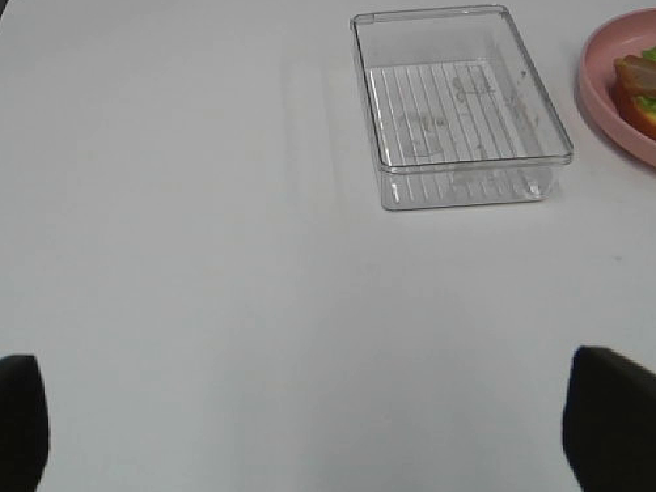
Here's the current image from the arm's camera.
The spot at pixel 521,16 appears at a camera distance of 25 inches.
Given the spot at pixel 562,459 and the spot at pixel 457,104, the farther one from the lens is the spot at pixel 457,104.
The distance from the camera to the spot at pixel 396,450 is 14 inches.
